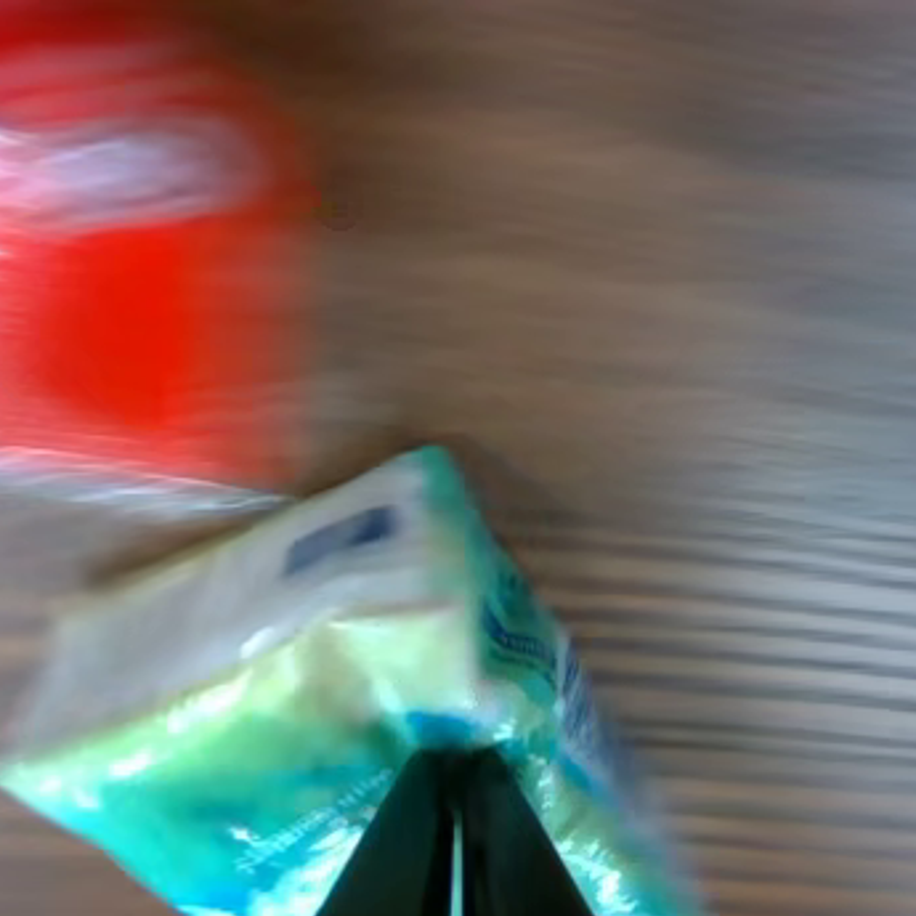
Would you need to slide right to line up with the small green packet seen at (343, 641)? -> no
